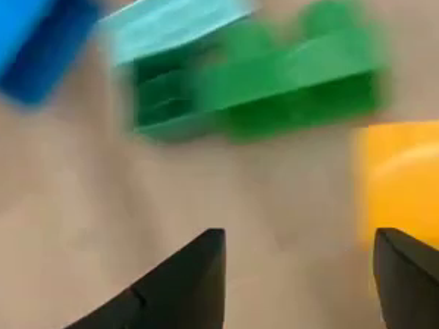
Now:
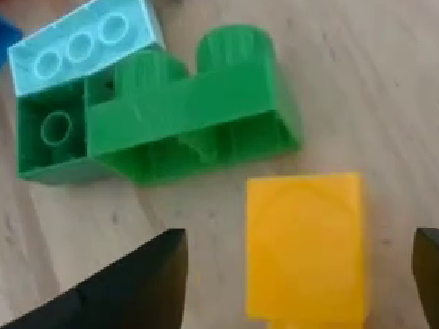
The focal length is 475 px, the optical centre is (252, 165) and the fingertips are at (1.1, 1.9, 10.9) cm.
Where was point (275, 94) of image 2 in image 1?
[375, 55]
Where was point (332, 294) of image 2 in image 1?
out of view
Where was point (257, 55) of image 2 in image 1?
[358, 21]
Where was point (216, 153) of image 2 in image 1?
[310, 111]
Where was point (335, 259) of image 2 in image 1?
out of view
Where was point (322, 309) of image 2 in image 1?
[438, 231]
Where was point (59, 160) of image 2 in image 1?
[172, 116]
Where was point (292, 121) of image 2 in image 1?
[386, 79]
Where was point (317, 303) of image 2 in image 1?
[432, 226]
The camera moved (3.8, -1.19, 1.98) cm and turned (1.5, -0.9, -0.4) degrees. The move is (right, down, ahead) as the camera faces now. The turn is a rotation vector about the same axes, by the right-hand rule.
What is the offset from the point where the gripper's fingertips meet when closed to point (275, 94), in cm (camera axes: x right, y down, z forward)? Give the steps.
Same point in image 1: (375, 55)
Lens distortion: small
Corrected for the turn = (375, 55) rotated by (-1.5, 0.9, 0.4) degrees = (383, 68)
Disparity in x = 383 - 275 = 108 px
Pixels from centre = 383 - 252 = 131 px
Depth = (focal length · move right - pixels from centre · move ahead) / disparity = (475 · 3.8 - 131 · 1.98) / 108 = (1805 - 259.38) / 108 = 1545.62 / 108 = 14.3 cm
Right of the camera = (x - centre x) · depth / focal length = (275 - 252) · 14.3 / 475 = 0.7 cm
Down from the camera = (y - centre y) · depth / focal length = (94 - 165) · 14.3 / 475 = -2.1 cm
Offset = (right, down, depth) - fingertips = (0.7, -2.1, 14.3) - (1.1, 1.9, 10.9) = (-0.4, -4.0, 3.4) cm
Between the fingers? no
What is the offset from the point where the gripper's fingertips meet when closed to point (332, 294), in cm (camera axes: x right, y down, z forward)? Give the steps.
Same point in image 1: out of view, so can't triangulate
Depth by eye ≈ 11.6 cm
Right of the camera = (x - centre x) · depth / focal length = (332 - 252) · 11.6 / 475 = 2.0 cm
Down from the camera = (y - centre y) · depth / focal length = (294 - 165) · 11.6 / 475 = 3.2 cm
Offset = (right, down, depth) - fingertips = (2.0, 3.2, 11.6) - (1.1, 1.9, 10.9) = (0.9, 1.3, 0.7) cm
Between the fingers? maybe
